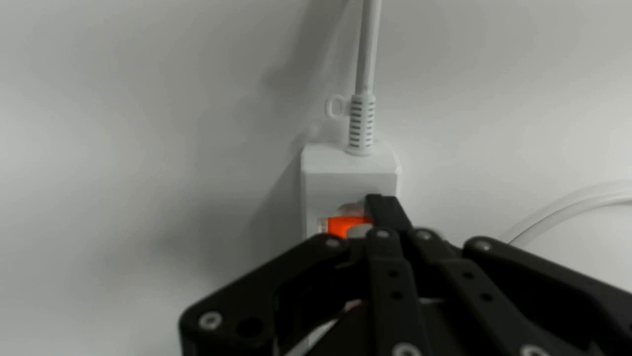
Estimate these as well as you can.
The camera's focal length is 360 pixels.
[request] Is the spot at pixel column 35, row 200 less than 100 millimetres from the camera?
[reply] No
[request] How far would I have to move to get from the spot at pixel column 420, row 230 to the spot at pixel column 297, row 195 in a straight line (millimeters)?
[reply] 102
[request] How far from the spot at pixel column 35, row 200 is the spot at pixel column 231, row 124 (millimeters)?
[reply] 135
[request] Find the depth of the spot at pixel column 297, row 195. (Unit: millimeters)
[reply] 220
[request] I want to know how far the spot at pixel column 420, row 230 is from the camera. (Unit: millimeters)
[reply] 130
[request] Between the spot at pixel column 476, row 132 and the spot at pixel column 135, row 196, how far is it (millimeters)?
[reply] 204
